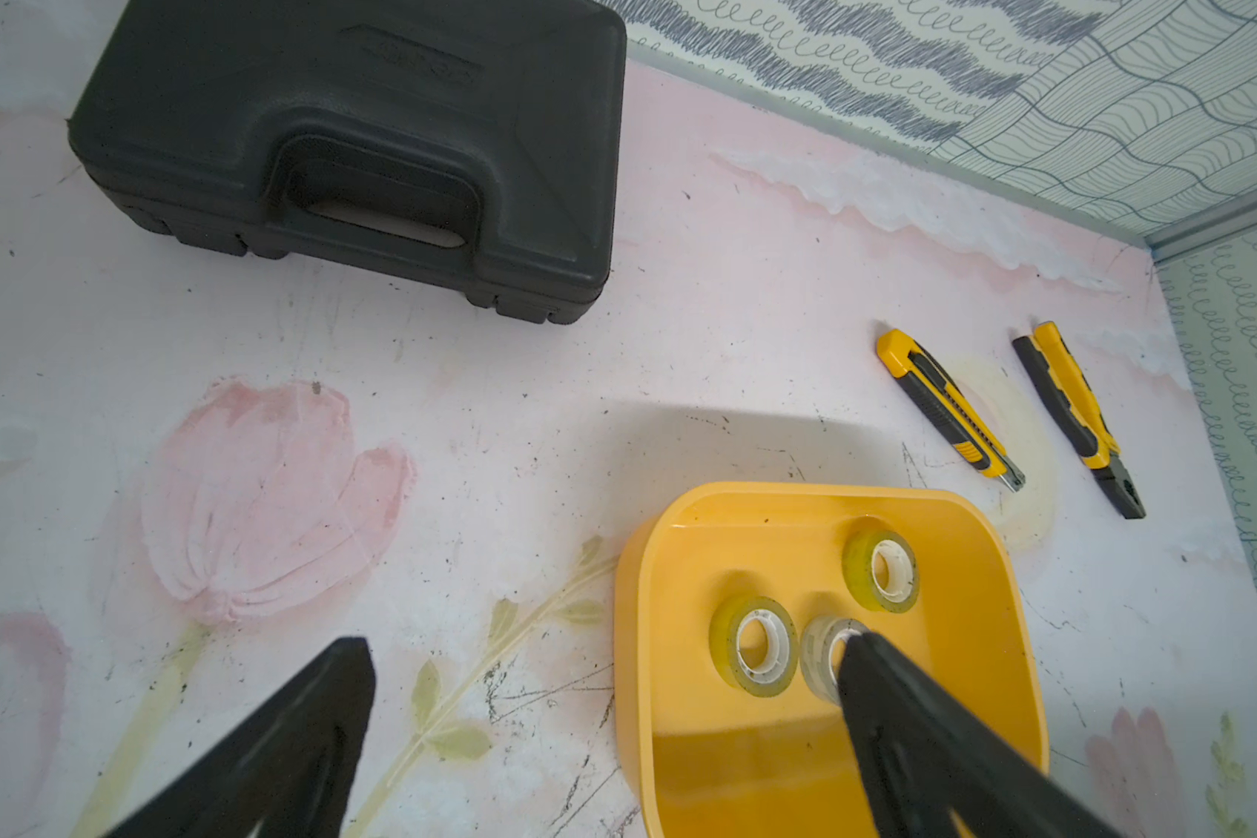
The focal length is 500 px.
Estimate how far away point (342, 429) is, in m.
0.256
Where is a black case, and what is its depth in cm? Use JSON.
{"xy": [401, 82], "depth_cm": 24.7}
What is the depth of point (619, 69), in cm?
30.2
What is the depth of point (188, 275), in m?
0.251
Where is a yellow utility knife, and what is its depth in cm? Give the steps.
Position in the image: (915, 369)
Opposite edges: (885, 334), (1017, 490)
Size in pixels = √((1017 − 885)² + (490 − 334)²) = 204 px
True size ≈ 16.2 cm
Distance = focal length × true size / size in pixels = 500 × 16.2 / 204 = 39.7 cm
